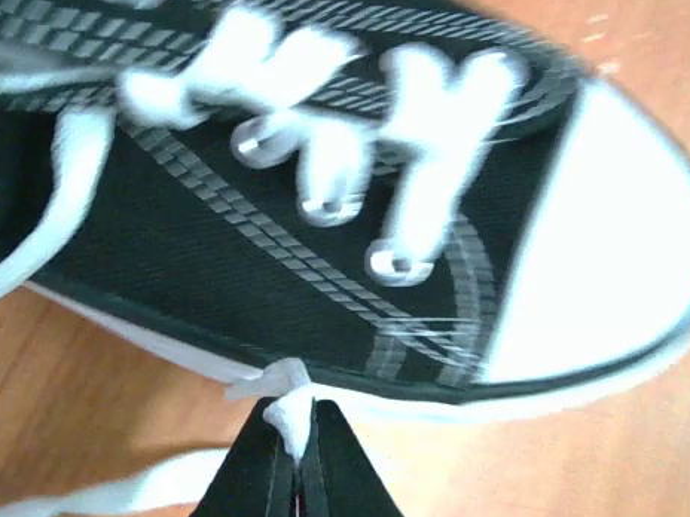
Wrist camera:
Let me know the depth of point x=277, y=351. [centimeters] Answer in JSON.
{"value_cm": 10.1}
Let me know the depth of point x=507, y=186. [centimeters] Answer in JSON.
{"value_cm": 10.8}
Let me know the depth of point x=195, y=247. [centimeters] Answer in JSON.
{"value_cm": 9.2}
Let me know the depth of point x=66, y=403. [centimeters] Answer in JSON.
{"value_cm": 11.4}
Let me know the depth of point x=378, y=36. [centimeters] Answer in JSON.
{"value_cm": 10.1}
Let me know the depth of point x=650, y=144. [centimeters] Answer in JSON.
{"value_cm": 12.1}
